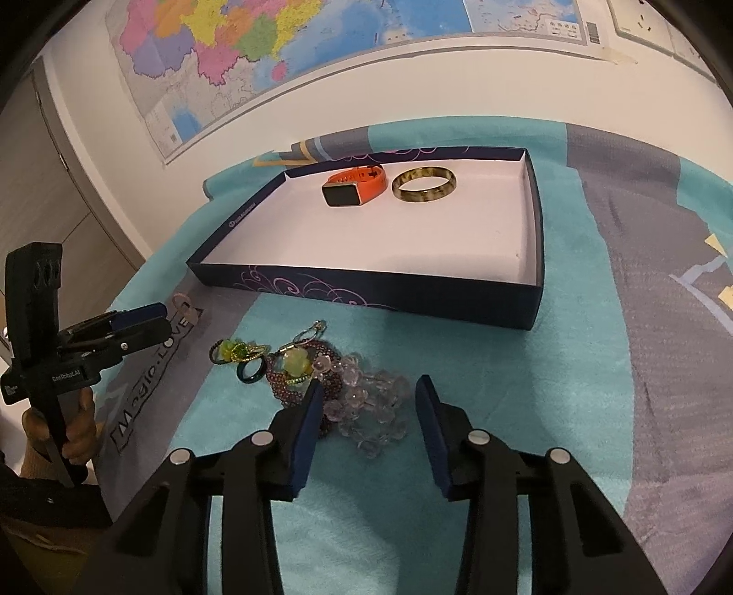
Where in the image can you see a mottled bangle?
[423,183]

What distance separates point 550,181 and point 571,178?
24 mm

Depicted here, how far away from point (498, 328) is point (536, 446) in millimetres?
63

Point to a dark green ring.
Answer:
[250, 370]

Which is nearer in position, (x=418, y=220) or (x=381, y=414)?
(x=381, y=414)

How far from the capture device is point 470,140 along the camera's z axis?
26.9cm

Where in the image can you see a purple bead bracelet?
[292, 389]

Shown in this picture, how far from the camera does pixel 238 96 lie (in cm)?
33.5

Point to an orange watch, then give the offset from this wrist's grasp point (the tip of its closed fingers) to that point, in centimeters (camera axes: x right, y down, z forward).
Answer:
[352, 185], offset (-1.5, -15.7, 10.7)

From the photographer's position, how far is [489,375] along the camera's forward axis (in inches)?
4.71

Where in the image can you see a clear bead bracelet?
(375,406)

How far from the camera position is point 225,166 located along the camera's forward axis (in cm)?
48.3

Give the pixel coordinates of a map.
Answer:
(276, 46)

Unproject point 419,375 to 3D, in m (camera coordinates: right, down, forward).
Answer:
(0.025, 0.028, 0.132)

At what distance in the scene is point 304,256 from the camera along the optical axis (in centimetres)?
22.6

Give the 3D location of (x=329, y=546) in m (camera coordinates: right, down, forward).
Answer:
(-0.016, 0.098, 0.089)

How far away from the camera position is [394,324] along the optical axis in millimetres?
155

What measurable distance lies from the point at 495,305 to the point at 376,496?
0.331 ft

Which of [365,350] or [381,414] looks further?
[365,350]

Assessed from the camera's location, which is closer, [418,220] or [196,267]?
[418,220]

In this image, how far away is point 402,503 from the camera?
0.314ft

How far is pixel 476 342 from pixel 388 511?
9.0 centimetres

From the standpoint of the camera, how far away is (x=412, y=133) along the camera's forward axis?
11.66 inches
